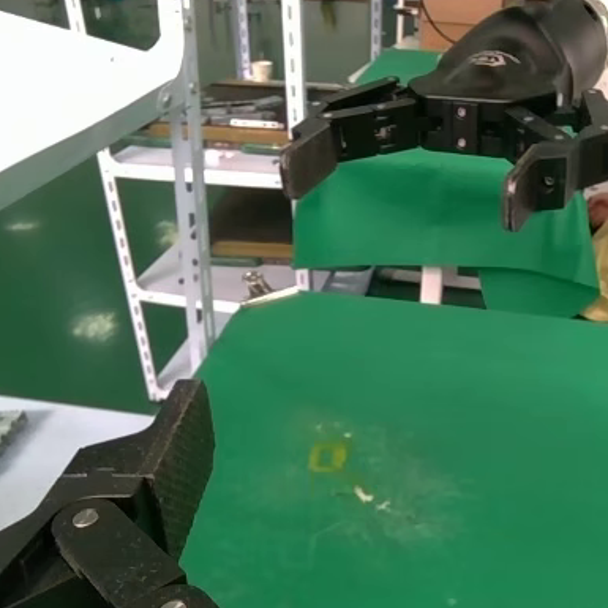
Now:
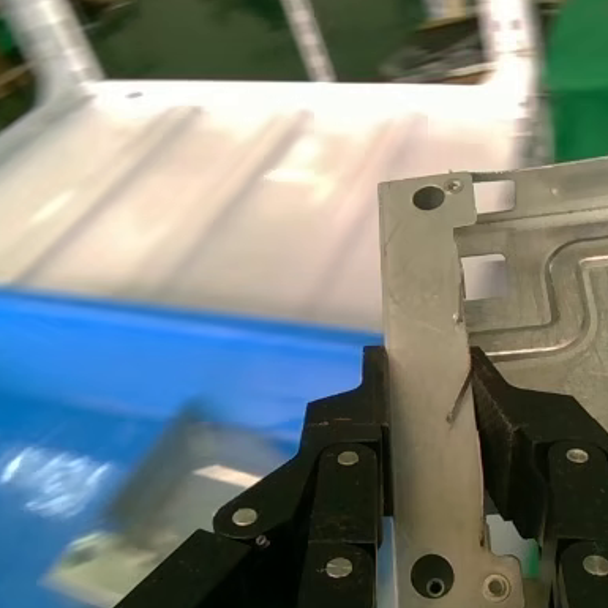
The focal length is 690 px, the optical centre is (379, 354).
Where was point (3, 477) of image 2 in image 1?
out of view
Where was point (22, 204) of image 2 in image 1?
out of view
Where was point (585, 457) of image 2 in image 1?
on the gripper
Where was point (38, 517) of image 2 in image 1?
out of view
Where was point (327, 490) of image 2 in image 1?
on the gripper
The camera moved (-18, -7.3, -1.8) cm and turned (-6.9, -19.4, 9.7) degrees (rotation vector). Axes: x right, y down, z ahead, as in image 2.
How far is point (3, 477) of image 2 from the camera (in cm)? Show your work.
In image 1: out of view, so can't triangulate
Estimated depth ≈ 45.7 cm
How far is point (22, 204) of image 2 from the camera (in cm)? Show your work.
In image 1: out of view, so can't triangulate
Estimated depth ≈ 74.2 cm
